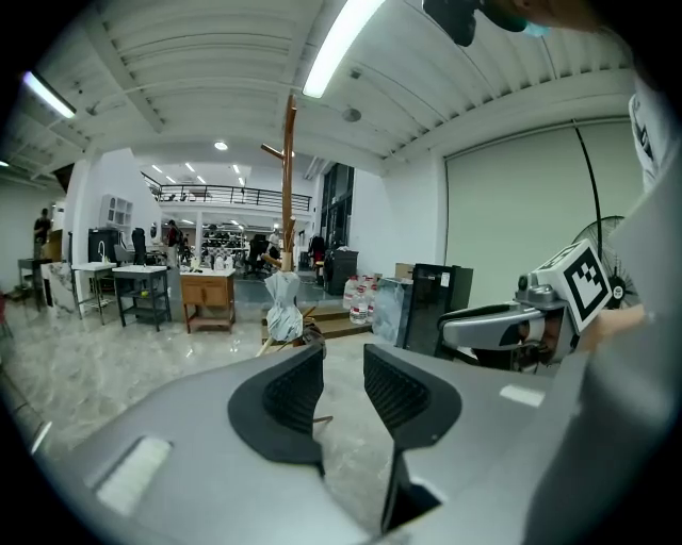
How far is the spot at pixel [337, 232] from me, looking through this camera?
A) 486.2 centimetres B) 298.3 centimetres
A
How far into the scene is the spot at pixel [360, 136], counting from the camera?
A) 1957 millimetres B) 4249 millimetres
A
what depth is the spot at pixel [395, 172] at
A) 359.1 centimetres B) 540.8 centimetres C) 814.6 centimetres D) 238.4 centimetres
D
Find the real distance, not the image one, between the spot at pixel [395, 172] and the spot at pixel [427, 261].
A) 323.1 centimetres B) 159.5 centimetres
B
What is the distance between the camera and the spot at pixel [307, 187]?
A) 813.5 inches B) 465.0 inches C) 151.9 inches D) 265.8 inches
D
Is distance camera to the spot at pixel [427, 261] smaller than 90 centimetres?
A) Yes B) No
B
